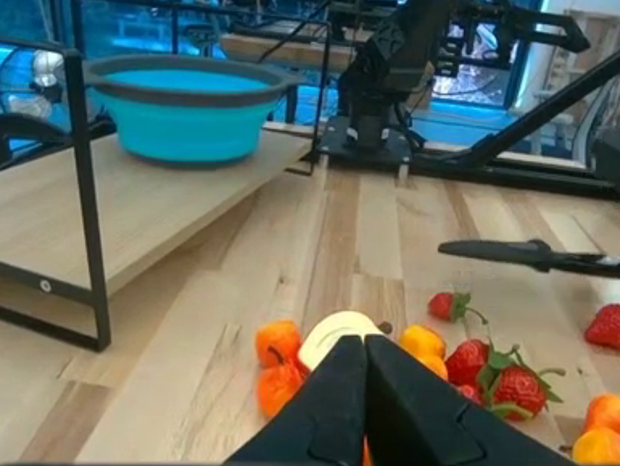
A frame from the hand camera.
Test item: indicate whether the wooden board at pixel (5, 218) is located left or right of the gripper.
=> Left.
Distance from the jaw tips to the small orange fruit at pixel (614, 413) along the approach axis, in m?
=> About 0.156 metres.
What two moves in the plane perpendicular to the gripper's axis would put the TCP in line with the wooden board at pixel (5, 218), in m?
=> Left: 0.249 metres, then down: 0.043 metres.
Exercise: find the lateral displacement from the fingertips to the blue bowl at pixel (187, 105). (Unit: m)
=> Left: 0.130 metres.
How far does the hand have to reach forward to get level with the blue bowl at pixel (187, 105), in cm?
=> About 38.1 centimetres.
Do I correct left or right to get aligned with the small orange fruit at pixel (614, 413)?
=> Right.
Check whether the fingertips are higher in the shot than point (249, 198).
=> No.
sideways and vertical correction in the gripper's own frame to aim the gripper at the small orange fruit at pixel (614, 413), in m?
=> Right: 0.157 metres, then down: 0.126 metres.
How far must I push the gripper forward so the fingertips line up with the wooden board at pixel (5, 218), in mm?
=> About 281 millimetres.
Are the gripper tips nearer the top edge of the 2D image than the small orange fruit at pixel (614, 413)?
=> Yes.
